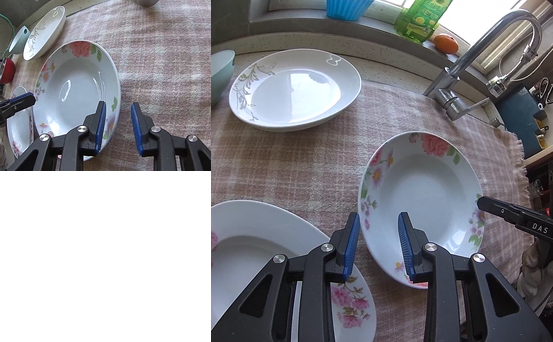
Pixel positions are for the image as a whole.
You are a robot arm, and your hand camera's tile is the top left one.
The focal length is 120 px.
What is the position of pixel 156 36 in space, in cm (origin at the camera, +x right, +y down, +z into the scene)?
(7.1, -6.9, 15.5)

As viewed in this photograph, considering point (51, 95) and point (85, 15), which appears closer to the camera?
point (51, 95)

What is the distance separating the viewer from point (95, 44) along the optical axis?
0.15 metres

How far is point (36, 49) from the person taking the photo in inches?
12.74

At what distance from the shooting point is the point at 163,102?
0.437ft

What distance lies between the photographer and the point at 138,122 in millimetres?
89

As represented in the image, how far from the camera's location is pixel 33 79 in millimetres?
291

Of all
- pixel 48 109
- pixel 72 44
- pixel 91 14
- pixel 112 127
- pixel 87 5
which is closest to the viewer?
pixel 112 127

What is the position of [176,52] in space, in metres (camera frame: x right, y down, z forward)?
(0.090, -0.041, 0.136)

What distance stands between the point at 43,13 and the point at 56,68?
457mm

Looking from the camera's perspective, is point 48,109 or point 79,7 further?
point 79,7

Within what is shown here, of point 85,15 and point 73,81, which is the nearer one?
point 73,81

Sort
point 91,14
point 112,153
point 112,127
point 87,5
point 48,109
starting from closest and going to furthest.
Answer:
1. point 112,127
2. point 112,153
3. point 48,109
4. point 91,14
5. point 87,5

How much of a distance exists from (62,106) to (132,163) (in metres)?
0.14

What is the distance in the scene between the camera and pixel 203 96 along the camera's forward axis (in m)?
0.11

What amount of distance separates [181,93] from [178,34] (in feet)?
0.27

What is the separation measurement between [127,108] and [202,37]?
0.14 metres

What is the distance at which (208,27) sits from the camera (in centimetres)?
11.5

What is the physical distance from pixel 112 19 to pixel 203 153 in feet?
0.75

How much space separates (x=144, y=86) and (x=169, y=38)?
0.07 metres

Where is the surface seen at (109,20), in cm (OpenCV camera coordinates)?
(0.5, -11.8, 20.6)

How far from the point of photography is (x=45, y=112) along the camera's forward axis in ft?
0.66

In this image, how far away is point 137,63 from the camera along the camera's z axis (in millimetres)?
162
